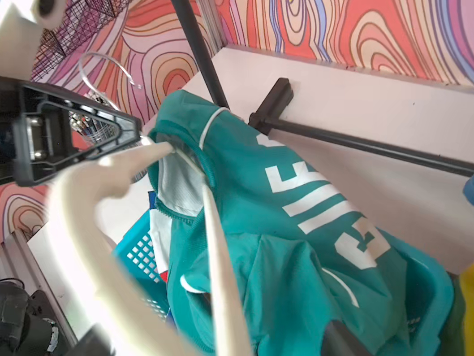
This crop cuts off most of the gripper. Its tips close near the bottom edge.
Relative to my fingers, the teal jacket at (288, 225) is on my right.
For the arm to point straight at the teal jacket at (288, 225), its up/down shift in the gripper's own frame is 9.2 centimeters down.
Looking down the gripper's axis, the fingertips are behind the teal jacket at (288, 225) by 17.9 centimeters.
